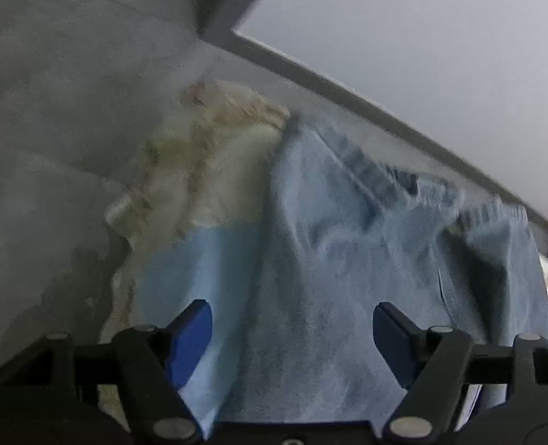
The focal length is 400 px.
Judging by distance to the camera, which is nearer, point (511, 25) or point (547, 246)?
point (511, 25)

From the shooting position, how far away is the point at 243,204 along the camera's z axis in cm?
27.6

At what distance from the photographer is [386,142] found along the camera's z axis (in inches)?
41.17

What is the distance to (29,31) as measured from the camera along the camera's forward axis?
2.208 feet

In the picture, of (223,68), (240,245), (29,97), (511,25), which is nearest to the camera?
(240,245)

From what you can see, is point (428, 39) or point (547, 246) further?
point (547, 246)

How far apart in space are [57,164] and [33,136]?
7.9 cm

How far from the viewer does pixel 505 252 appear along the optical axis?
11.57 inches

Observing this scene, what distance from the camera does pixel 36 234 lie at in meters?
0.672

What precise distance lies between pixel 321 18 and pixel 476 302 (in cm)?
62.0

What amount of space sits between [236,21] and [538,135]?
30.94 inches

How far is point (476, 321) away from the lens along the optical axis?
0.304 meters

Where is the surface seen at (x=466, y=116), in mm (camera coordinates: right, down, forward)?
(480, -265, 891)

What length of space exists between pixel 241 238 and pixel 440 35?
2.065 ft

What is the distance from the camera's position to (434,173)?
3.658 feet

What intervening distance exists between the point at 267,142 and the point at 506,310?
24.3cm

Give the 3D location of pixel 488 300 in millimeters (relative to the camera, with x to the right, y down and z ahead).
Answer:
(182, 67, 301)

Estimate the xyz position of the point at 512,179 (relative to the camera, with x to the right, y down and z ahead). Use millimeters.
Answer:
(771, -139, 1129)

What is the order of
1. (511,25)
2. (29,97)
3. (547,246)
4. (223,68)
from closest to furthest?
(511,25), (29,97), (223,68), (547,246)

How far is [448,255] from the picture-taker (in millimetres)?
316

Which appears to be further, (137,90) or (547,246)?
(547,246)

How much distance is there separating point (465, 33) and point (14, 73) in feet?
2.955

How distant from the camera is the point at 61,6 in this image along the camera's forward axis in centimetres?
70.4
